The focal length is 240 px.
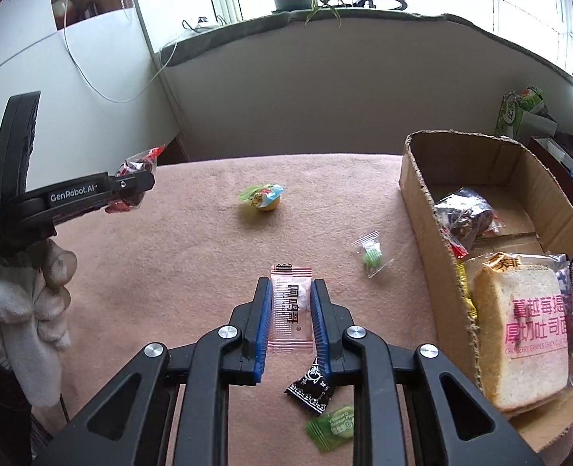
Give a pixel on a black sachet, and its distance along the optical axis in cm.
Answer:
(310, 387), 12.9 cm

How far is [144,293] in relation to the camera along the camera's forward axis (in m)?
0.204

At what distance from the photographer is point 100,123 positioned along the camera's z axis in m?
0.435

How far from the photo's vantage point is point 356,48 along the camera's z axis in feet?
1.554

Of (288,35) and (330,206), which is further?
(288,35)

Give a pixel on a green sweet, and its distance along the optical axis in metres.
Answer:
(371, 251), 0.181 metres

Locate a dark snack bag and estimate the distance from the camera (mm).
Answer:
[467, 215], 153 mm

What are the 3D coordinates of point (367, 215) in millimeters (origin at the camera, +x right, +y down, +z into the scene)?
(75, -16, 218)

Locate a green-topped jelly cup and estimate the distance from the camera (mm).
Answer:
(263, 196), 229 mm

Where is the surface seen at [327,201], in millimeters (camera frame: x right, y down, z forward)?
(41, -31, 239)

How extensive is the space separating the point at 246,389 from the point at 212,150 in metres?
0.827

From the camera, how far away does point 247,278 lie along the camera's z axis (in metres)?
0.199

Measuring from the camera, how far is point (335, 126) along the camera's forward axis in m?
0.676

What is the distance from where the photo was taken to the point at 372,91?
0.563m

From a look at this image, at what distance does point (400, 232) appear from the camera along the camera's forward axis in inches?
7.86

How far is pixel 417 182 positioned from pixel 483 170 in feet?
0.451

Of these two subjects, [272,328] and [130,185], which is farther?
[130,185]

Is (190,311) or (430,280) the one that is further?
(190,311)

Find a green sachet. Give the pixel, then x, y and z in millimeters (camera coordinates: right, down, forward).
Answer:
[332, 426], at (28, 118, 111)

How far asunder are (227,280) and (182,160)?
800mm

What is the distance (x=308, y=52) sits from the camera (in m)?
0.506

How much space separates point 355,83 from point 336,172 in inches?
18.33

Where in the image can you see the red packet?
(135,169)
